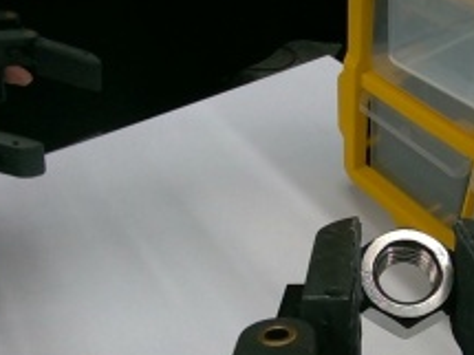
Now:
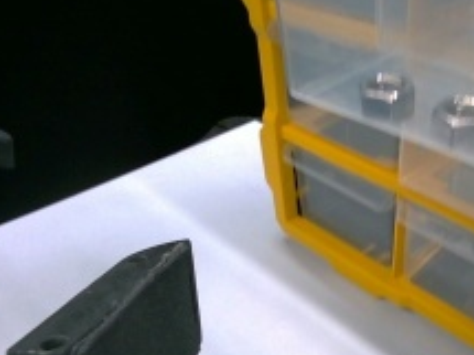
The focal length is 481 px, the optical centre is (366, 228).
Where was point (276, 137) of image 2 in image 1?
[355, 85]
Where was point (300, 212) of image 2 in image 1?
[369, 162]
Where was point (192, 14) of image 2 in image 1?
out of view
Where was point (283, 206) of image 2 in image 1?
[353, 154]
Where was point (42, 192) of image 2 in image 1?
[114, 102]
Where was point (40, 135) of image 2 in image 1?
[114, 45]
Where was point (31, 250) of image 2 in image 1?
[111, 169]
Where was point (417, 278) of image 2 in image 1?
out of view
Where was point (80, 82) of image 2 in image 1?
out of view
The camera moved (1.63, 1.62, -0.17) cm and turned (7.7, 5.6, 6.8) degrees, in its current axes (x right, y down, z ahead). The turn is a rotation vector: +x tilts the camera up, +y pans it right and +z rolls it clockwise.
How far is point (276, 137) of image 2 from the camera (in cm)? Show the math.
In image 1: (355, 85)
Lens distortion: small
Corrected for the turn = (355, 85) rotated by (-7.7, -5.6, -6.8) degrees = (296, 157)
Parallax in x = 296 - 276 = 20 px
Pixels from centre = 296 - 366 = -70 px
Depth = (focal length × move right - pixels from centre × move ahead) / parallax = (481 × 1.63 - (-70) × (-0.17)) / 20 = (784.03 - 11.9) / 20 = 772.13 / 20 = 38.6 cm
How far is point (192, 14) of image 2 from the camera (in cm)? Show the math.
In image 1: out of view, so can't triangulate
Estimated depth ≈ 145.4 cm
